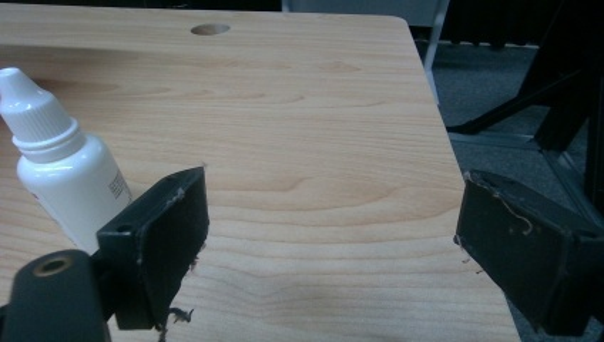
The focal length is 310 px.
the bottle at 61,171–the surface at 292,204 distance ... 102 mm
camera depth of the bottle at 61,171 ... 115 mm
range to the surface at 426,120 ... 233 mm
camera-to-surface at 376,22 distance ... 413 mm
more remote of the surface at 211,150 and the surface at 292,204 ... The surface at 211,150
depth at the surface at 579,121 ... 1097 mm
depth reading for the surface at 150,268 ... 65 mm
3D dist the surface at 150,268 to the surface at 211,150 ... 147 mm
